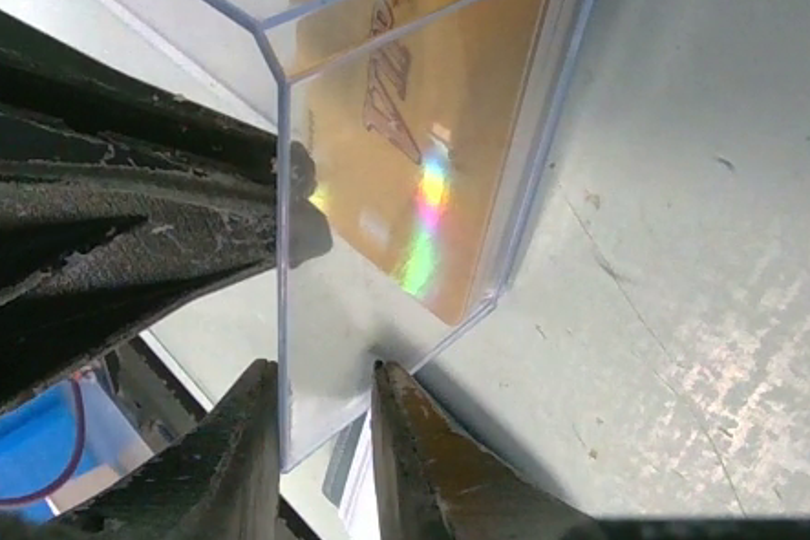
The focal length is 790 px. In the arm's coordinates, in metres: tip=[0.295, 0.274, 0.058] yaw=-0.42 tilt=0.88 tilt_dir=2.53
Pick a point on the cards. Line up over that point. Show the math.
Cards: at (428, 130)
Spot straight below the gripper: (461, 286)
Gap right in the picture: about -0.008 m
Gap up in the picture: about 0.037 m
Picture right, in the arm's axes = (cos(yaw), sin(yaw)) = (cos(-0.42), sin(-0.42)) = (0.913, -0.408)
Picture up, in the arm's axes = (-sin(yaw), cos(yaw)) = (0.408, 0.913)
Move = gap right * picture right + gap up * picture up = -0.008 * (0.913, -0.408) + 0.037 * (0.408, 0.913) = (0.008, 0.037) m
New position = tip + move = (0.295, 0.274) + (0.008, 0.037) = (0.303, 0.311) m
Length of the move = sqrt(0.008^2 + 0.037^2) = 0.038 m
Lined up before the move (within 0.02 m)? 0.038 >= 0.02, so no
